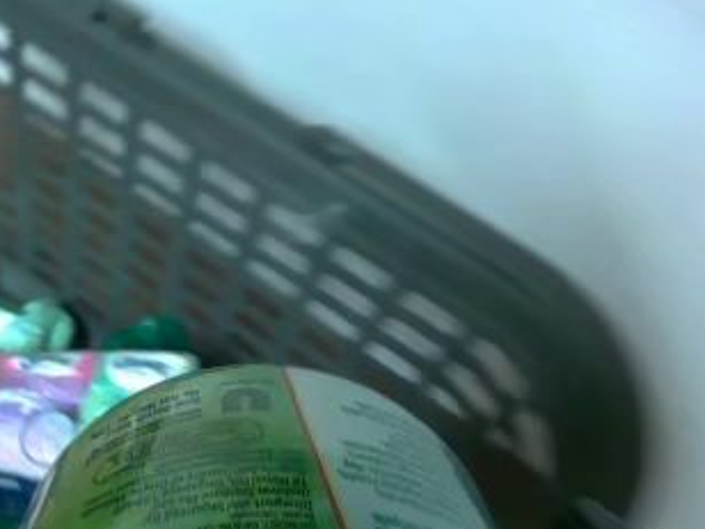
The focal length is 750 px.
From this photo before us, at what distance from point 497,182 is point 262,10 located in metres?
0.162

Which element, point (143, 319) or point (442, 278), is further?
point (143, 319)

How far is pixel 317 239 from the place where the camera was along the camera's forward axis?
0.342 meters

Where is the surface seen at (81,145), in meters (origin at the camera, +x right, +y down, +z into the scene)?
(-0.138, -0.060, 0.366)

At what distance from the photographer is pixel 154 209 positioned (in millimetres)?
376

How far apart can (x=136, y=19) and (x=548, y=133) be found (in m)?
0.204

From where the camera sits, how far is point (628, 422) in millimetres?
286

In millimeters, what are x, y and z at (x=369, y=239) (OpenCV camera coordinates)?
(6, -11, 328)

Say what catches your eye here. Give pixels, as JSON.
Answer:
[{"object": "green can", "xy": [252, 504]}]

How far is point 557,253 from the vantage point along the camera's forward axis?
1.403 ft

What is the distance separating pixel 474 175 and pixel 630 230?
0.276ft

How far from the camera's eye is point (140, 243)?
1.317 ft

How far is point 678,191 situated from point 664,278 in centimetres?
5.4

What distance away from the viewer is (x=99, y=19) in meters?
0.314

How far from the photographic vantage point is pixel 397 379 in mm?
378

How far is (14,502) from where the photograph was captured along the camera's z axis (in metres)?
0.340

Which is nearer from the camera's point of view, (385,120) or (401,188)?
(401,188)

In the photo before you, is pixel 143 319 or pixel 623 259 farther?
pixel 143 319
